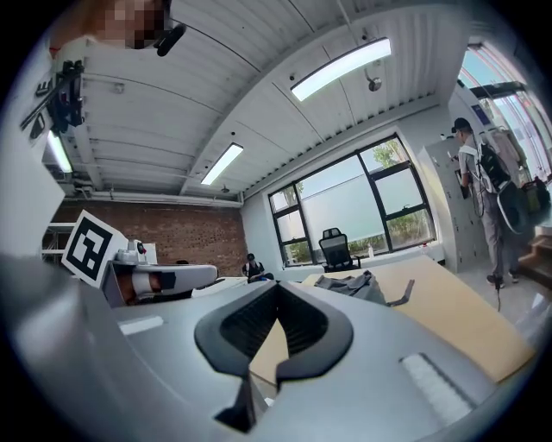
1. Report the depth value at the garment at column 349, row 286. Report lengths in m. Digits only.
0.66
2. Report the depth value at the surface at column 188, row 255. Report lengths in m. Digits only.
2.59
3. Report the depth value at the surface at column 259, row 221. Report lengths in m. Digits only.
3.64
4. Report the depth value at the surface at column 284, row 245. Report lengths in m. Digits only.
3.47
5. Report the depth value at the surface at column 302, row 141. Report lengths in m. Digits only.
2.27
6. Report the depth value at the surface at column 242, row 168. Report lengths in m. Digits only.
2.73
7. Please report the distance between the lens and the surface at column 322, row 139. Report lengths in m. Digits only.
2.29
